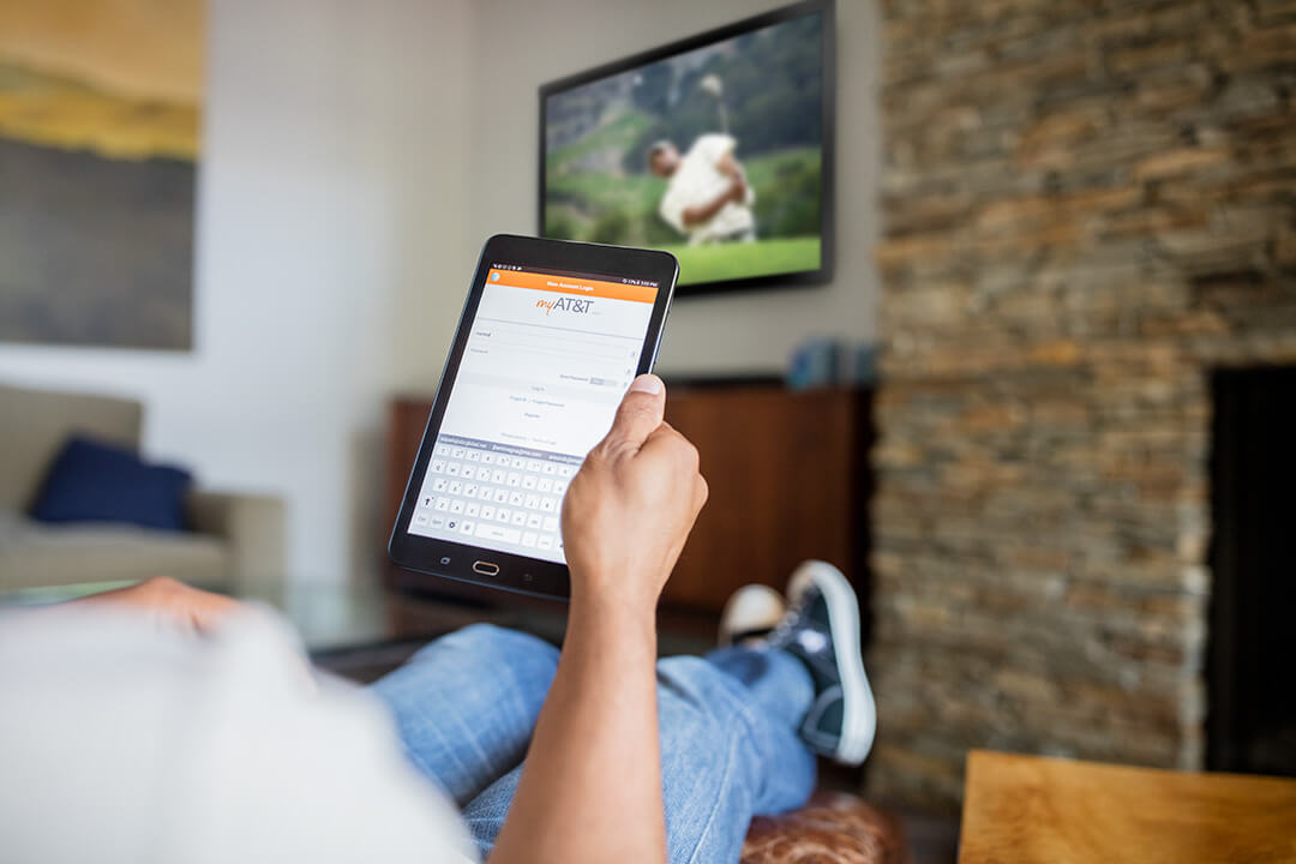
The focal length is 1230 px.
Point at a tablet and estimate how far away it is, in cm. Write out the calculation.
Location: (525, 408)
Endpoints: (432, 587), (600, 245)
Span in pixels = sqrt((600 - 432)^2 + (587 - 245)^2) = 381 px
Physical span ≈ 19.5 cm
Depth = focal length * physical span / span in pixels = 1230 * 19.5 / 381 = 63.0 cm
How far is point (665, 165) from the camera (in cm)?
67.0
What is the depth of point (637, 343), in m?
0.62
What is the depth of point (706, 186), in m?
0.66
